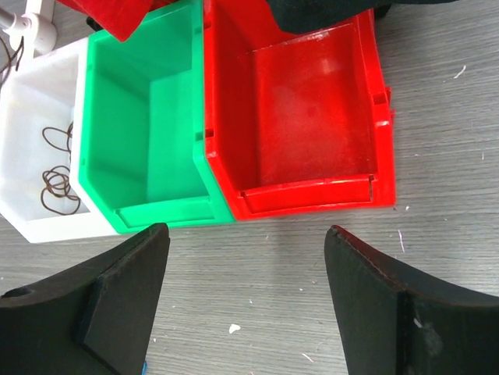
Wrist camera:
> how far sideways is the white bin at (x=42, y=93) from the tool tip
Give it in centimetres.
left: 23.2
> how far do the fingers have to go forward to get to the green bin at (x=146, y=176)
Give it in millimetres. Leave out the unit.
153
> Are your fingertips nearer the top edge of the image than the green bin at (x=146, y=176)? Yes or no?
no
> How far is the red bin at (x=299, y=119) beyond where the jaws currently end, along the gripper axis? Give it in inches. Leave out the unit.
6.1
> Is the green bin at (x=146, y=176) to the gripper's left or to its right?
left
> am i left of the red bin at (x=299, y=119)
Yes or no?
yes
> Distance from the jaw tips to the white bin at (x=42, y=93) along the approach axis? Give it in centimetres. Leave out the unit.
24.7
